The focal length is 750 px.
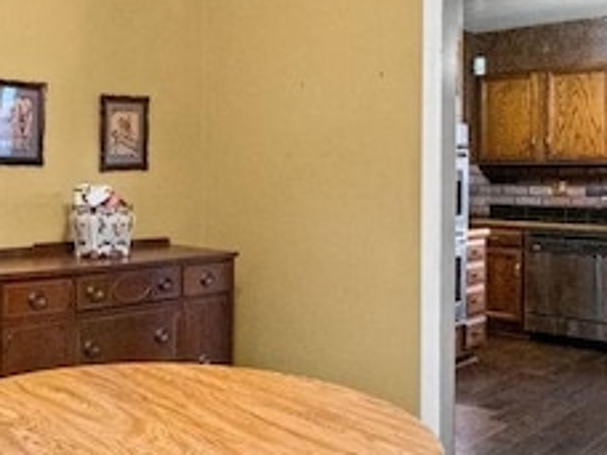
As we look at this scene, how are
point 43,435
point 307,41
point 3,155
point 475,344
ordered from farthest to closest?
point 475,344, point 307,41, point 3,155, point 43,435

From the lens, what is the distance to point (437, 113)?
3.40 m

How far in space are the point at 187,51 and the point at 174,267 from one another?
4.54 ft

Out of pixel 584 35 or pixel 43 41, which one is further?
pixel 584 35

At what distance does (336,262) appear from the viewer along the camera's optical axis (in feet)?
12.2

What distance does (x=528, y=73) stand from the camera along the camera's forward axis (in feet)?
21.4

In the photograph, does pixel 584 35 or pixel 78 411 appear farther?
pixel 584 35

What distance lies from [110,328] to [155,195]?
106 cm

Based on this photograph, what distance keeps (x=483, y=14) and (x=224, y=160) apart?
292cm

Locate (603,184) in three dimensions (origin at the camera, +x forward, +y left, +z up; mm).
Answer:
(6535, -2244, 366)

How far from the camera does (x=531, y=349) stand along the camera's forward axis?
6.02 meters

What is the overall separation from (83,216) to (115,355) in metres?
0.66

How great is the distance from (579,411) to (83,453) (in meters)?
3.65

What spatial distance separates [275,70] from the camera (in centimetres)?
388

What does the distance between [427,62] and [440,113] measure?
0.23 metres

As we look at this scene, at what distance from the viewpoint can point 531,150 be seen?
21.6 feet

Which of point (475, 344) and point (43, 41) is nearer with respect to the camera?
point (43, 41)

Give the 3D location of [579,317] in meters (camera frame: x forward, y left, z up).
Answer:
(6.09, -1.90, -0.63)

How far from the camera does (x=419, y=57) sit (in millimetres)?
3402

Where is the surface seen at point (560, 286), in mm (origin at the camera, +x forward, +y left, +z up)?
(6150, -1803, -404)

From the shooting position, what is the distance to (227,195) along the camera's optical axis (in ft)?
13.6

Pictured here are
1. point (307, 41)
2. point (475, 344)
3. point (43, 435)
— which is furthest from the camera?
point (475, 344)

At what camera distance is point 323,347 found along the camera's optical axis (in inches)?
149
